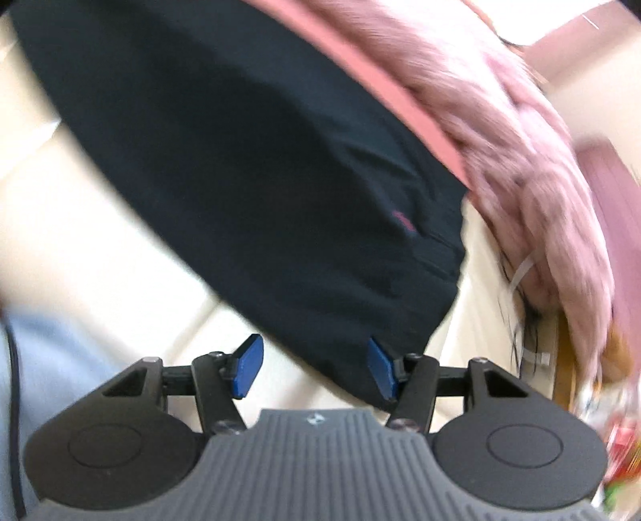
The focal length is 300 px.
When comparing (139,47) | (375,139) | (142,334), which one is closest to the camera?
(142,334)

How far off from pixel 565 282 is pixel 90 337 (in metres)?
0.535

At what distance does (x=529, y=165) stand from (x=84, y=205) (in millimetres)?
567

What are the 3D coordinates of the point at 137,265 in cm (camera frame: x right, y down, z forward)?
(-11.5, -0.3, 16.7)

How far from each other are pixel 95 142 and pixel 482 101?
0.529 metres

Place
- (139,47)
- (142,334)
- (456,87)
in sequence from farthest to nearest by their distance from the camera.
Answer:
(456,87), (139,47), (142,334)

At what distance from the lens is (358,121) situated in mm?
312

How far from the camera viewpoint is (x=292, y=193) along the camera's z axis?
223 millimetres

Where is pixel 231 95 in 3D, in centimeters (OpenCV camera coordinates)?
(-7.1, -14.3, 21.0)

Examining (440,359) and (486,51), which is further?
(486,51)

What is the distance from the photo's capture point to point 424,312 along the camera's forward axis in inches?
9.43

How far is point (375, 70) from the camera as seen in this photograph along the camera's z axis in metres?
0.409

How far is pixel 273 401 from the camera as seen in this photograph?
185 millimetres

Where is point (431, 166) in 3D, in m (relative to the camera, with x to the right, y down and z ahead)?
(0.150, -0.135, 0.358)

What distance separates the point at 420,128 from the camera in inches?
16.52

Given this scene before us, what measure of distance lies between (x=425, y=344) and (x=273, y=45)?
0.375 m

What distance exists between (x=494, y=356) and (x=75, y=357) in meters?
0.435

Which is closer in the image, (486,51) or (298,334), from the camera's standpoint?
(298,334)

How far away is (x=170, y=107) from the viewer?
0.659 ft

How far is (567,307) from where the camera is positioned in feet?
1.124

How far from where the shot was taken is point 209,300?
0.608 feet

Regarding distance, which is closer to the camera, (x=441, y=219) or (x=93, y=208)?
(x=93, y=208)

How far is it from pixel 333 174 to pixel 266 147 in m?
0.058
